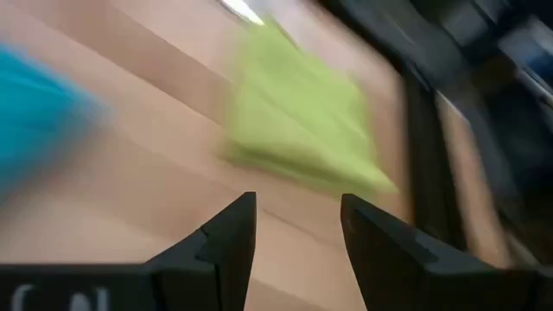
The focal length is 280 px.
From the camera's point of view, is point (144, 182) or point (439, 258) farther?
point (144, 182)

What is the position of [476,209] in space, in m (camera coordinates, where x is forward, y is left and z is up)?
(0.372, -0.268, -0.072)

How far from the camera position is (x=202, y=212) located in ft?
0.57

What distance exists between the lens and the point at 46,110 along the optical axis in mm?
143

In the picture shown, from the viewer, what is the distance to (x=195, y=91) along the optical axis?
215mm

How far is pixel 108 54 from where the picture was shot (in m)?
0.19

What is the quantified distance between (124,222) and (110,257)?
18 mm

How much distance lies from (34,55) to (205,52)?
11.4 cm

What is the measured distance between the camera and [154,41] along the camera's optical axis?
21.5 centimetres

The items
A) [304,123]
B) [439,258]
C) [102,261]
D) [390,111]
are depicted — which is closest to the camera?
[439,258]

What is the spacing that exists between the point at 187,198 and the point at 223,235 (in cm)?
11.2

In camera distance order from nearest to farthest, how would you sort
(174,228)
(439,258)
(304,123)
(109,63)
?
1. (439,258)
2. (174,228)
3. (109,63)
4. (304,123)

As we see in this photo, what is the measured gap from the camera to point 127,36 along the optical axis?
0.20 metres

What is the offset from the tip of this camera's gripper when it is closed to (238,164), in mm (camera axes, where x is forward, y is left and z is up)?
(96, 38, 12)

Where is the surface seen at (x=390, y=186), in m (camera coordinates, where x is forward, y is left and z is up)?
(0.290, -0.118, -0.031)

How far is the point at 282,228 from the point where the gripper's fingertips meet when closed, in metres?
0.10

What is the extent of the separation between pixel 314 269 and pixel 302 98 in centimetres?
14.4

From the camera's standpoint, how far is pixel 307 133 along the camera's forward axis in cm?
22.8

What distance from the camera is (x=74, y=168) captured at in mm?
148

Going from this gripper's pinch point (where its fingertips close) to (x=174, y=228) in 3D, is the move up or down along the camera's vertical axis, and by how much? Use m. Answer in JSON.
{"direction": "down", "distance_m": 0.023}

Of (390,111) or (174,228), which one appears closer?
(174,228)

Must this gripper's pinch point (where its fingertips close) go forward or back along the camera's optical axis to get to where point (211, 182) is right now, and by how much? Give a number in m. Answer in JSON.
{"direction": "forward", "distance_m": 0.078}

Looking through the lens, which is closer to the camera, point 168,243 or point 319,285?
point 168,243

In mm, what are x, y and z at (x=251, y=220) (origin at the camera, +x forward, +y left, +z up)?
(92, 8, -21)

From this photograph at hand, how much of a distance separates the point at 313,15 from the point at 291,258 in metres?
0.32

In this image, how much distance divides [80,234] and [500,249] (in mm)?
453

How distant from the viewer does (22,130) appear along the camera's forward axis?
0.441 feet
